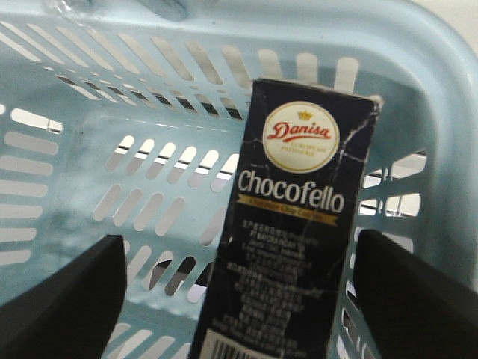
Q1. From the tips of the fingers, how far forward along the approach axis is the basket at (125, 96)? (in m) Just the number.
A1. 0.164

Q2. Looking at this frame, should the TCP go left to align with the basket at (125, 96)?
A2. yes

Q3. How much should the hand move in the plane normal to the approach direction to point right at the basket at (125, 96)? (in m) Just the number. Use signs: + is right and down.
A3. (-0.079, -0.024)

